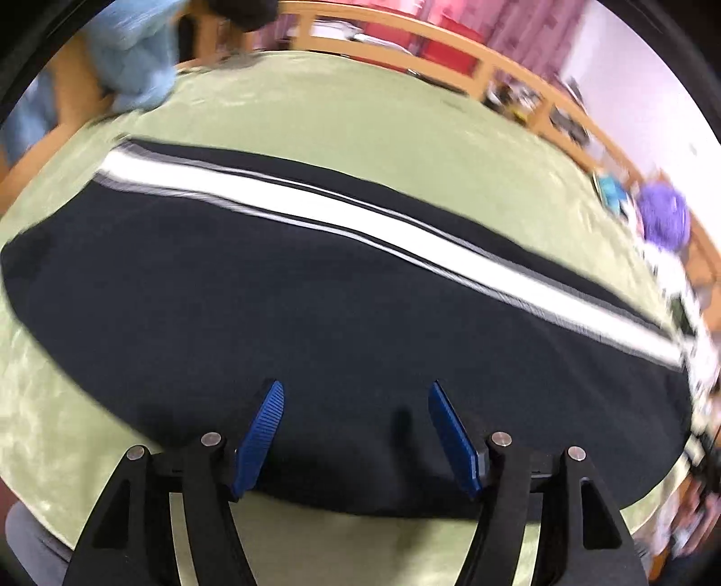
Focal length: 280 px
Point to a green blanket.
[360, 117]
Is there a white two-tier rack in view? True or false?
False
